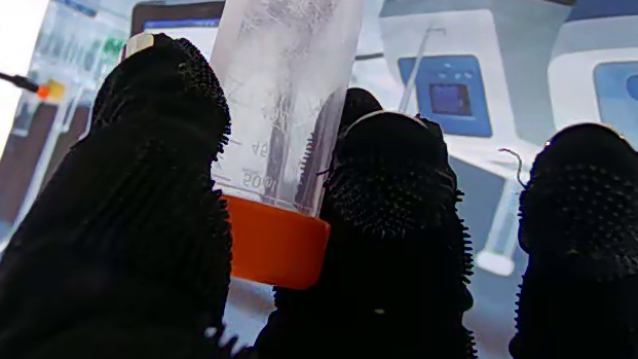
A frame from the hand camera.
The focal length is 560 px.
Operator: From the camera's point of view, is the spot at pixel (153, 264) or the capped tube at (302, 7) farther away?
Robot: The capped tube at (302, 7).
Operator: Tell me the distance from the viewpoint to the spot at pixel (65, 222). Round it.
Robot: 0.07 m.
Operator: In this picture, how far from the camera is the spot at pixel (136, 108)? Round it.
Robot: 0.09 m.
Operator: Can you tell if the spot at pixel (184, 202) is closer to the camera than the spot at pixel (416, 112)?
Robot: Yep.
Operator: What distance is the spot at pixel (209, 201) from the camera at? Round it.
Robot: 0.08 m.
Operator: camera to the spot at pixel (259, 304) distance pls
Round it.
Robot: 0.76 m.
Operator: distance the capped tube at (302, 7) and the spot at pixel (209, 201)
Round it.
Robot: 0.06 m.
